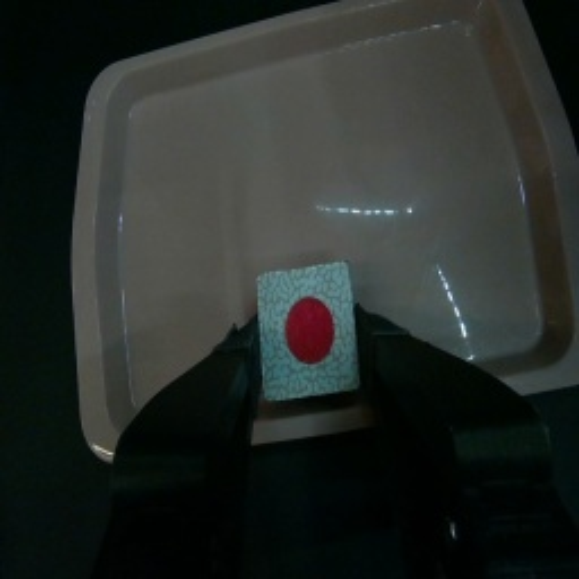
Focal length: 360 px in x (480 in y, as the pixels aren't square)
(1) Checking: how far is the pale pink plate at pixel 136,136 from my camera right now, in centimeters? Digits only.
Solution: 18.7
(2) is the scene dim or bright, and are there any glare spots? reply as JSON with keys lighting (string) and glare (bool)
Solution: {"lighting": "dim", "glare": true}
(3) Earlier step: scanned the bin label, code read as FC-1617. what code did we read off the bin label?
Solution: FC-1617
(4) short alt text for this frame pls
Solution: Gripper holding a red-spotted block over a tray
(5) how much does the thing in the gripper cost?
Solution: can't tell from the photo
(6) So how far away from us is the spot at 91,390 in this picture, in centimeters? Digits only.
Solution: 14.7
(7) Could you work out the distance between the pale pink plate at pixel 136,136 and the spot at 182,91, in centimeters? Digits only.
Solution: 3.0
